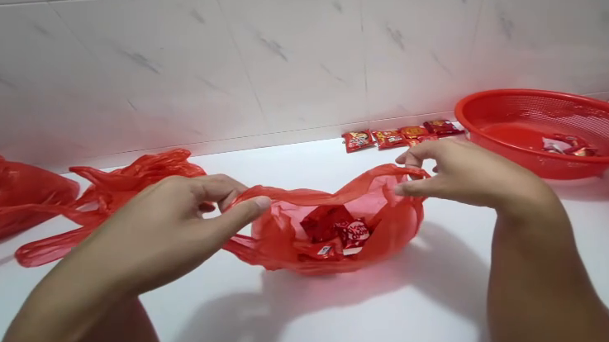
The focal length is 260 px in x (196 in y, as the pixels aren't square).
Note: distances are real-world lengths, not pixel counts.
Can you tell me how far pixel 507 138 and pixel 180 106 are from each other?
2.504 ft

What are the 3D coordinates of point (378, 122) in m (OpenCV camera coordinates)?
(0.199, -0.169, 0.667)

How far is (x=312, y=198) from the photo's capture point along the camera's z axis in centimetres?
32.6

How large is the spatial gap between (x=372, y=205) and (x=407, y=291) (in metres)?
0.152

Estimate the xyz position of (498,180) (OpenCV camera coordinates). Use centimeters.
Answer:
(15.6, 1.2, 19.6)

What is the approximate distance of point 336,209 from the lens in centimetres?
46.6

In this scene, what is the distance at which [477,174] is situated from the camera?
20.4 cm

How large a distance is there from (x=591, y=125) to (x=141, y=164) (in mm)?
1087

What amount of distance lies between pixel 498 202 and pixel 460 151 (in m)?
0.062

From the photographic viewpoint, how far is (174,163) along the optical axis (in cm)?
62.7

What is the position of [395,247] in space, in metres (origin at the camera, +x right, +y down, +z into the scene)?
(0.117, 0.123, 0.352)

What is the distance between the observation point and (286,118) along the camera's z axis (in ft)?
2.122

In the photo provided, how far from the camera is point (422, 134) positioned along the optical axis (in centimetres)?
61.1

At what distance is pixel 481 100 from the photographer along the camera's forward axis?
0.500m

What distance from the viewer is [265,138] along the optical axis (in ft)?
2.337

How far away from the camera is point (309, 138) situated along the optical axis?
704 mm
